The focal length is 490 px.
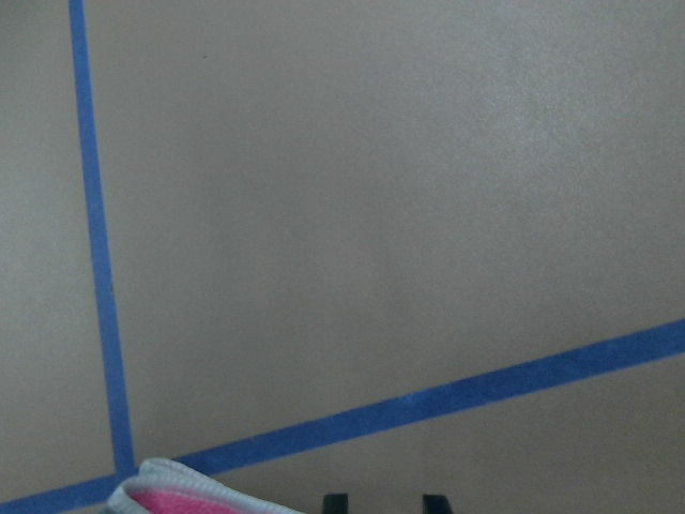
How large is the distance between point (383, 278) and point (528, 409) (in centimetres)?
6.9

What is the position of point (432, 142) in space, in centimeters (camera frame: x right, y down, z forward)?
(3.7, -4.6, 20.1)

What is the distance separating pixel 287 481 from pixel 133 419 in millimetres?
76

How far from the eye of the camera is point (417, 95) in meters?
0.21

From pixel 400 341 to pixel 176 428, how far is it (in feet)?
0.33

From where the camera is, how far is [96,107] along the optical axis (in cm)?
26.4

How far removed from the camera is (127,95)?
0.852ft

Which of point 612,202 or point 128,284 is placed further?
point 128,284

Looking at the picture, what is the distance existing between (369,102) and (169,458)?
172 mm

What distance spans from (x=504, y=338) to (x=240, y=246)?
116 millimetres

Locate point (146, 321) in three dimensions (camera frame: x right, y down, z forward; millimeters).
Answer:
(-89, 30, 223)

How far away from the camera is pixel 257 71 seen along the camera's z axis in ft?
0.78

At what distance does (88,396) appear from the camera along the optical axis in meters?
0.22

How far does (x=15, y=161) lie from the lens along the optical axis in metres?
0.27

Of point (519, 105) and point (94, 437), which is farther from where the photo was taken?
point (94, 437)

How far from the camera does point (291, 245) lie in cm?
20.9

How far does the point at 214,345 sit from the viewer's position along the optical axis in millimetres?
209

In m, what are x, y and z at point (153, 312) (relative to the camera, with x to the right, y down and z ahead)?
(-0.085, 0.026, 0.223)

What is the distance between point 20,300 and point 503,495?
23.9cm

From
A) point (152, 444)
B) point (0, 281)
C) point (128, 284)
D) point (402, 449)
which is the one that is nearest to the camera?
point (402, 449)

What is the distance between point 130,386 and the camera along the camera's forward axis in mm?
217

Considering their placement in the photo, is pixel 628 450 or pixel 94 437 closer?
pixel 628 450

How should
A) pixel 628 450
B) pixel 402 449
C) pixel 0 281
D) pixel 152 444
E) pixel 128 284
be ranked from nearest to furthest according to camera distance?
1. pixel 628 450
2. pixel 402 449
3. pixel 152 444
4. pixel 128 284
5. pixel 0 281
